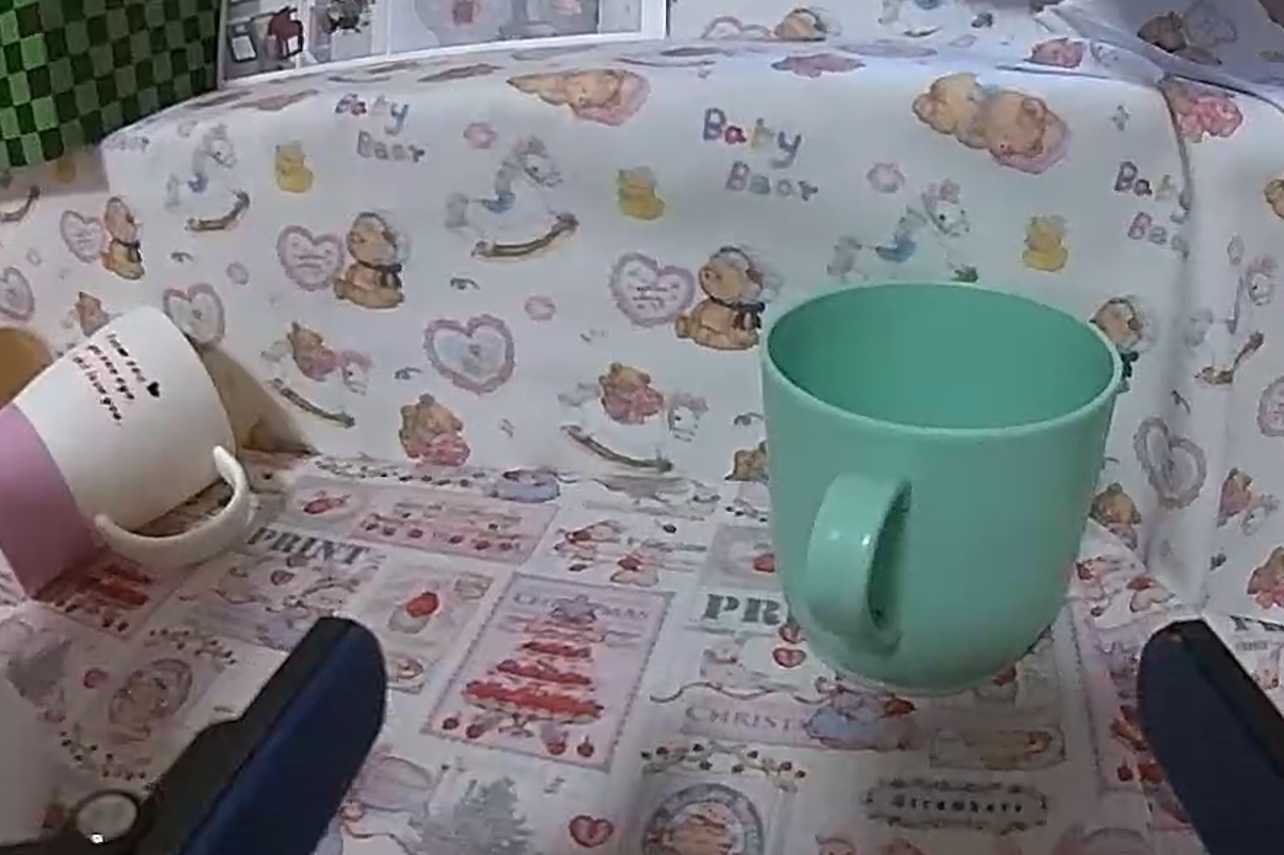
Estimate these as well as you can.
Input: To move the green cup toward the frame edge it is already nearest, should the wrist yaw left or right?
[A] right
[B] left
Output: B
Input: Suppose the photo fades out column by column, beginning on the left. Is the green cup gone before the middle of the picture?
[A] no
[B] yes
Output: A
